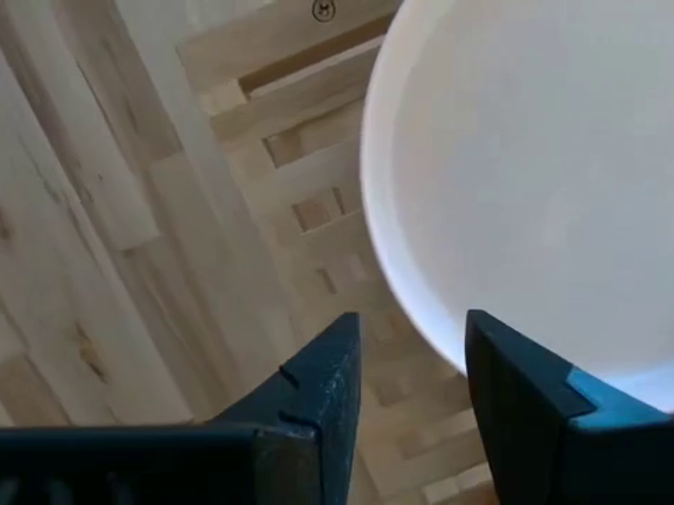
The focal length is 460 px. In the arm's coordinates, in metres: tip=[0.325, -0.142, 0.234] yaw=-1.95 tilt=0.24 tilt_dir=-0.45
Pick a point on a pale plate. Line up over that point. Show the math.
Pale plate: at (590, 183)
Going straight down, the gripper lands at: (403, 293)
Gap right in the picture ≈ 0.068 m
Gap up in the picture ≈ 0.037 m
Picture right, in the arm's axes = (cos(yaw), sin(yaw)) = (cos(-1.95), sin(-1.95)) = (-0.370, -0.929)
Picture up, in the arm's axes = (-sin(yaw), cos(yaw)) = (0.929, -0.370)
Move = gap right × picture right + gap up × picture up = 0.068 × (-0.370, -0.929) + 0.037 × (0.929, -0.370) = (0.009, -0.077) m
New position = tip + move = (0.325, -0.142) + (0.009, -0.077) = (0.334, -0.219) m
Distance to move = √(0.009² + (-0.077)²) = 0.078 m
Lined up before the move (within 0.02 m)? 0.078 ≥ 0.02, so no
